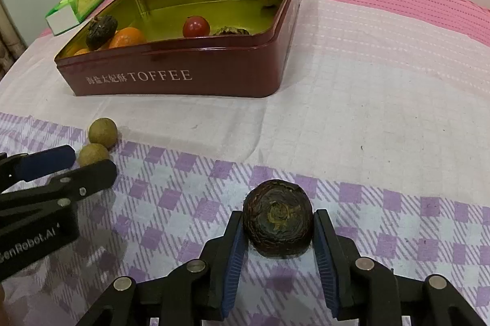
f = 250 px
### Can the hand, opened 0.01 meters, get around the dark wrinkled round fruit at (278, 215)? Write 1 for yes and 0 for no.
0

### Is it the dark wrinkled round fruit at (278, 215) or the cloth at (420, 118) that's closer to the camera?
Should be the dark wrinkled round fruit.

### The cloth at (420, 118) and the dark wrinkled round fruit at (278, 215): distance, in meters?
Roughly 0.13 meters.

